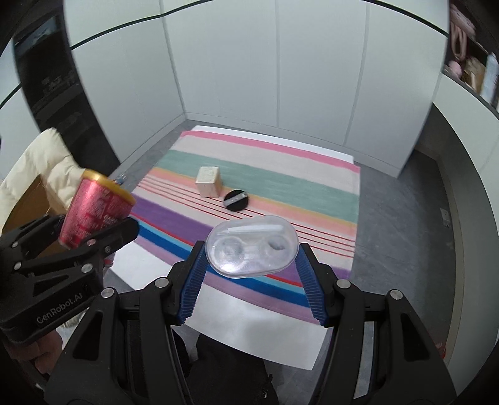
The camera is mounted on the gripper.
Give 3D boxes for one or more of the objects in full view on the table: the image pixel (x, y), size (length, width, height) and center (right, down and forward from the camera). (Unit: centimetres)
1. white wooden block: [208, 183]; [4.8, 4.4, 5.2]; [-8.9, -4.1, 42.8] cm

